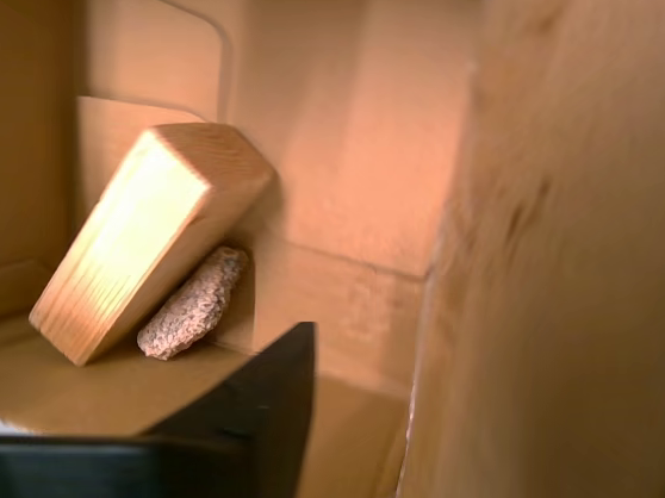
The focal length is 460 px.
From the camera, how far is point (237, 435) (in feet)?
0.186

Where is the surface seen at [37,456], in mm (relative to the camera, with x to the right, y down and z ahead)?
(-22, 15, 34)

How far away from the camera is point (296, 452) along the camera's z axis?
8.5 cm

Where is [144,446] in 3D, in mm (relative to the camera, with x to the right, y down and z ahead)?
(-14, 15, 34)

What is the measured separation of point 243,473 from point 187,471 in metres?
0.017

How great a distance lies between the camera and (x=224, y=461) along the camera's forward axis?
0.048 meters

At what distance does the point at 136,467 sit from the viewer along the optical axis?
34 millimetres

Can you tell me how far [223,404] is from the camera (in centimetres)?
6.6

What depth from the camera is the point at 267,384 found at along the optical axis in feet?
0.236

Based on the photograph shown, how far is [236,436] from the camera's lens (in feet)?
0.186

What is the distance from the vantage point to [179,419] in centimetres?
6.1

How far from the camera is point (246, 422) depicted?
60 millimetres

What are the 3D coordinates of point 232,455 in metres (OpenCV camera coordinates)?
(-0.011, 0.023, 0.052)
